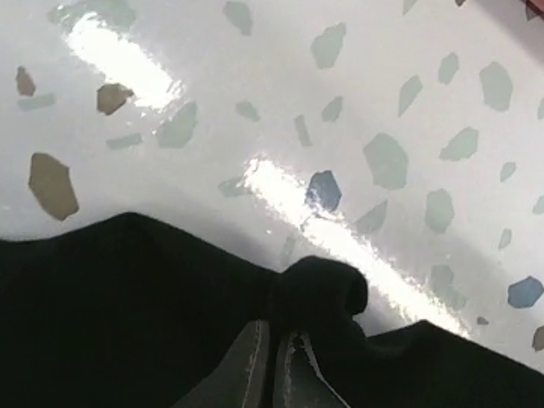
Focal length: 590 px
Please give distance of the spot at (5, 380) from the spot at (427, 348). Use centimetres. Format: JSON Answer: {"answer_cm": 12.9}
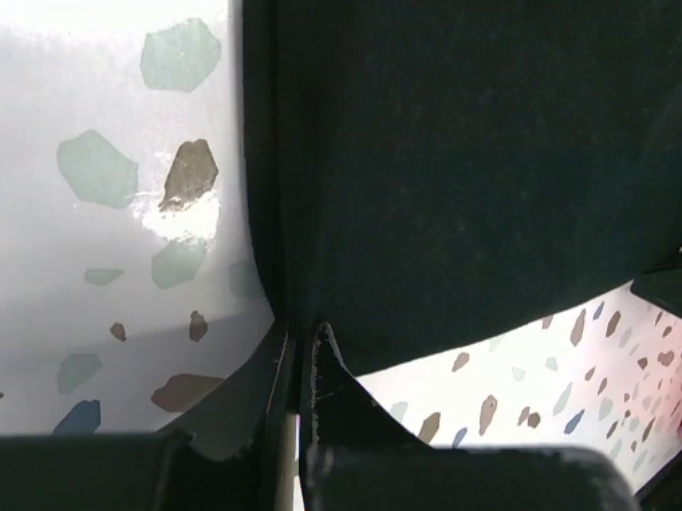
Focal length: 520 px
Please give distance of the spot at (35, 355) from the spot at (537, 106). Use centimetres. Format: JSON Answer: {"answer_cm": 17.5}
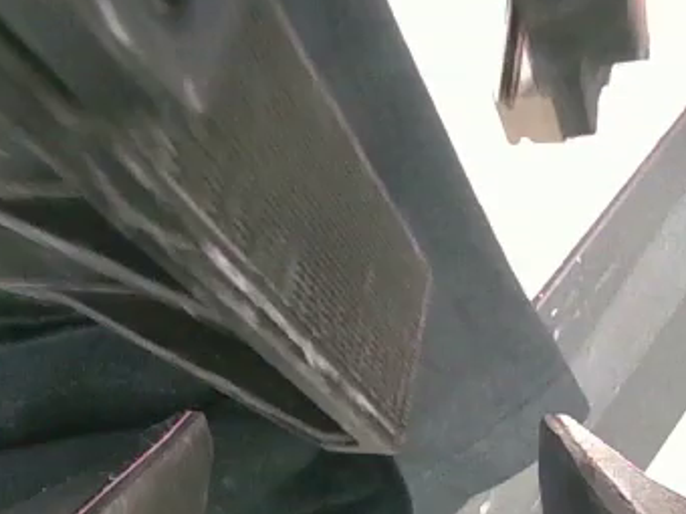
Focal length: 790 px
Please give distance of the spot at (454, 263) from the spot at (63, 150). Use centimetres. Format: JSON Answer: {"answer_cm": 16.3}
